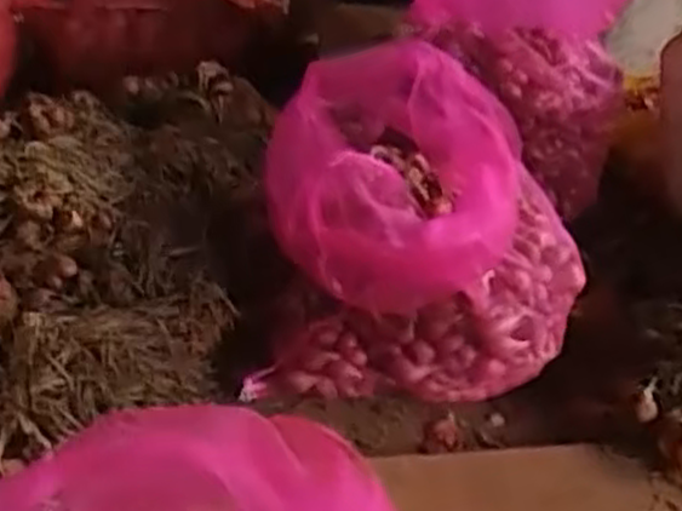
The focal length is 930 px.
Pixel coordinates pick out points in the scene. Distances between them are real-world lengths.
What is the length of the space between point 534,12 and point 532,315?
0.483 m

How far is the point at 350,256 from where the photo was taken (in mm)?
1050

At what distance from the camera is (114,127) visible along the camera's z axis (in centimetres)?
130.3

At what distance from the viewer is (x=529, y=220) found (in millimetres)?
1127

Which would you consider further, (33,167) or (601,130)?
(601,130)

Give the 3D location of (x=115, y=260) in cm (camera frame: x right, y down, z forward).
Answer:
(-27.0, 0.7, 108.9)

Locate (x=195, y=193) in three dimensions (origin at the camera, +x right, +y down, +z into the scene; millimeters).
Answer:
(-197, -84, 1240)

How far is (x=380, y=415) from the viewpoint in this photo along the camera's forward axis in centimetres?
113.5

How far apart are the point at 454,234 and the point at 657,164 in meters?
0.629

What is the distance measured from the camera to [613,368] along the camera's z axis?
3.758 feet

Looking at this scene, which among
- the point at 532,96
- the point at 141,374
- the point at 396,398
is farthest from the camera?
the point at 532,96

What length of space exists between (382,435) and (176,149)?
19.28 inches

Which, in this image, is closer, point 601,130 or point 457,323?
point 457,323

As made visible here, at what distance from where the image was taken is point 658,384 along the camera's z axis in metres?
1.115

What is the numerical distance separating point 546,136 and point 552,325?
0.300 metres

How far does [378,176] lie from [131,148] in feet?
1.255

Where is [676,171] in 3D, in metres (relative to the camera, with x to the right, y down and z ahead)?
(0.476, -0.124, 1.444)

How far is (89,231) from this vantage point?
1082 mm

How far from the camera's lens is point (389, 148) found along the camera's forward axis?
3.937ft

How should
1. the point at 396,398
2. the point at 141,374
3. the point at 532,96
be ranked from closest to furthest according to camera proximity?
the point at 141,374, the point at 396,398, the point at 532,96

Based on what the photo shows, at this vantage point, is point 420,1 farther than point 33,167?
Yes

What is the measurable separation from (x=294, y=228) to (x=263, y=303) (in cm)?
12.4

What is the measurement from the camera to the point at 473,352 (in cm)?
107.7
